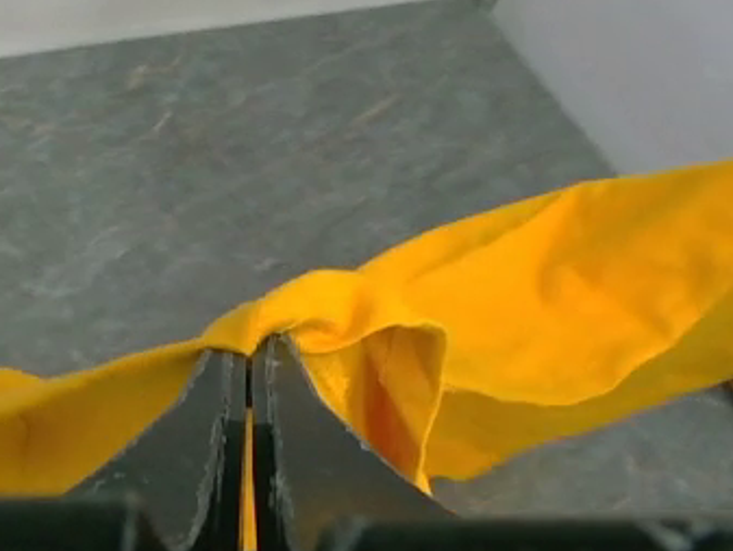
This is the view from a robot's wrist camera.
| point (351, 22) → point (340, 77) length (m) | 0.10 |
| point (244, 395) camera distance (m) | 0.11 |
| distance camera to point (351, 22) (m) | 1.00 |
